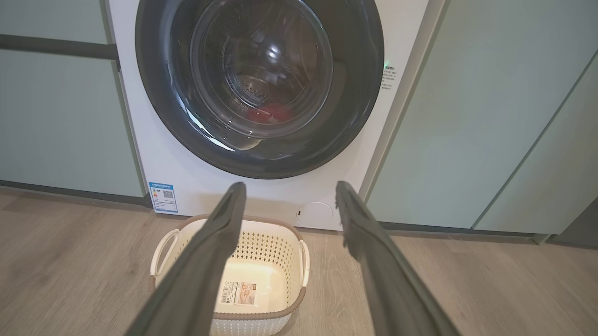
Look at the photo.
| the cream basket @ column 262, row 242 distance to camera (mm) | 604 |
| the white washing machine @ column 197, row 182 distance to camera (mm) | 635 |
| pixel column 441, row 41 distance to camera (mm) | 457 |
| pixel column 350, row 291 distance to camera (mm) | 601 |
| pixel column 282, row 147 distance to camera (mm) | 541 |
| pixel column 475, row 224 distance to camera (mm) | 765 |
| pixel column 274, row 148 depth estimate (mm) | 543 |
